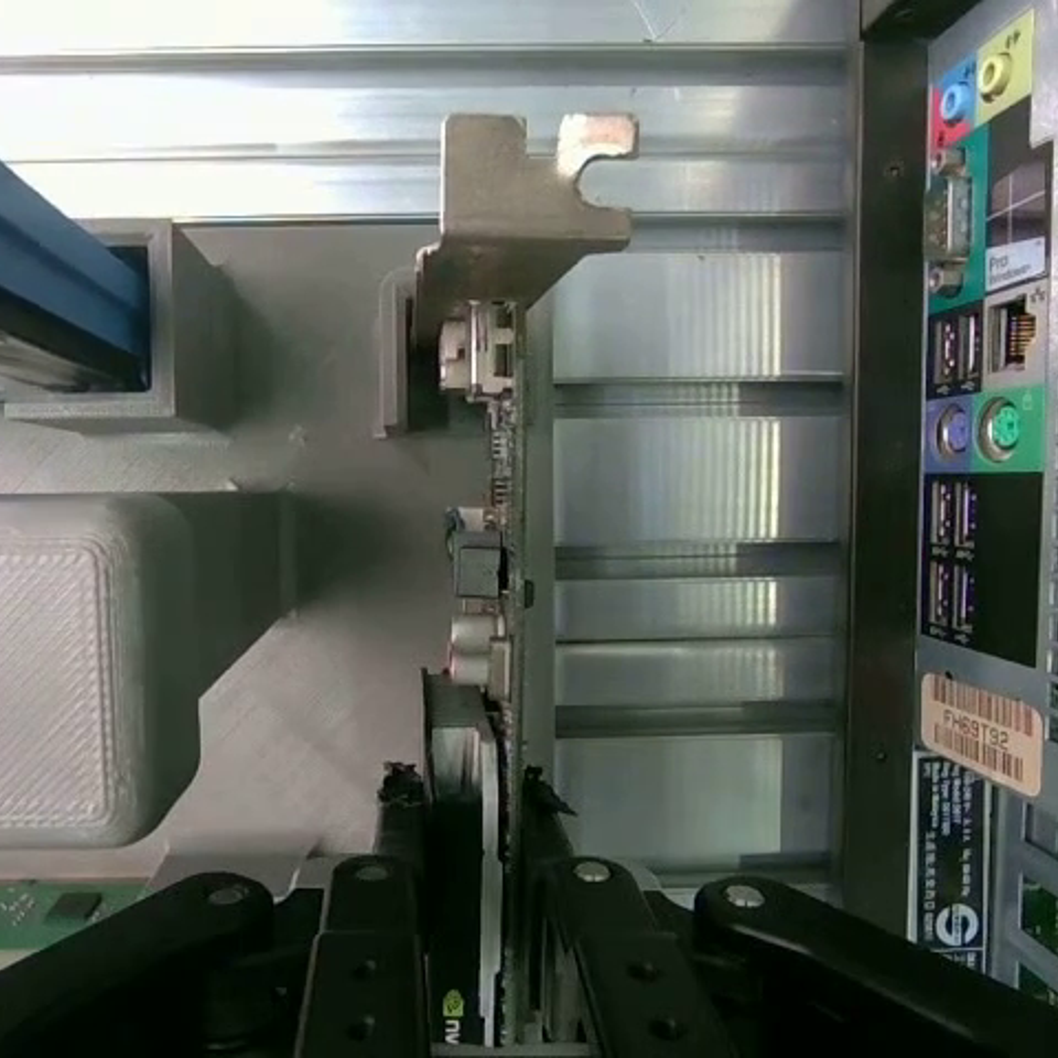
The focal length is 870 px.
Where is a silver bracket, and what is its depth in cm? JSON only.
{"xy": [519, 221], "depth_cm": 9.8}
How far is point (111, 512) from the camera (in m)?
0.068
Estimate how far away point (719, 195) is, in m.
0.207
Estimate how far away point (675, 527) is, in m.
0.212
